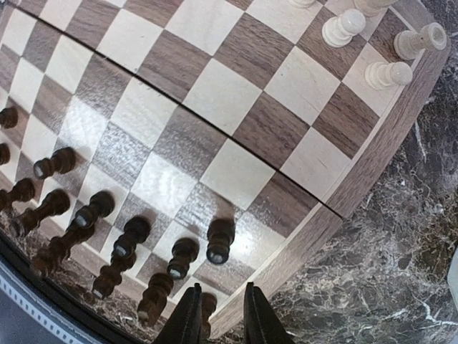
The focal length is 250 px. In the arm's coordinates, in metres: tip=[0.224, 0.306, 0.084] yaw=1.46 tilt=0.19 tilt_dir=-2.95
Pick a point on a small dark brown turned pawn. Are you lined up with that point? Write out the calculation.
Small dark brown turned pawn: at (222, 229)
Where the gripper would land: (226, 264)
Gap right in the image ≈ -0.003 m
Gap up in the image ≈ 0.010 m
Image right, in the arm's axes = (cos(yaw), sin(yaw)) = (cos(1.46), sin(1.46)) = (0.111, 0.994)
Image up, in the arm's axes = (-sin(yaw), cos(yaw)) = (-0.994, 0.111)
Move = gap right * image right + gap up * image up = -0.003 * (0.111, 0.994) + 0.010 * (-0.994, 0.111) = (-0.010, -0.002) m
Target = tip + move = (0.224, 0.306) + (-0.010, -0.002) = (0.214, 0.304) m
Distance to move = sqrt((-0.010)^2 + (-0.002)^2) = 0.010 m
Lined up (within 0.02 m)? 0.010 < 0.02, so yes
